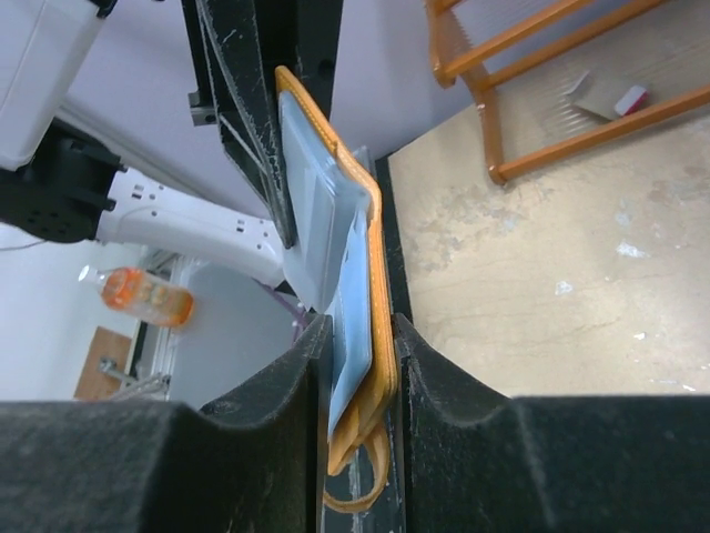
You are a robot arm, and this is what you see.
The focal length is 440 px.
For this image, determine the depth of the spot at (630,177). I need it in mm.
Maybe 451 mm.

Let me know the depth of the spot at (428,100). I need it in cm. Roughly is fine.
Its depth is about 69 cm.

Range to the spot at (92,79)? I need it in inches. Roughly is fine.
The depth is 25 in.

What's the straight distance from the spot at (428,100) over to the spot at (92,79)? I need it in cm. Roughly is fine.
Just about 50 cm.

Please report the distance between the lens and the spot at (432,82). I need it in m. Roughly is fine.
About 0.66 m.

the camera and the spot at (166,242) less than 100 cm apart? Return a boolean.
true

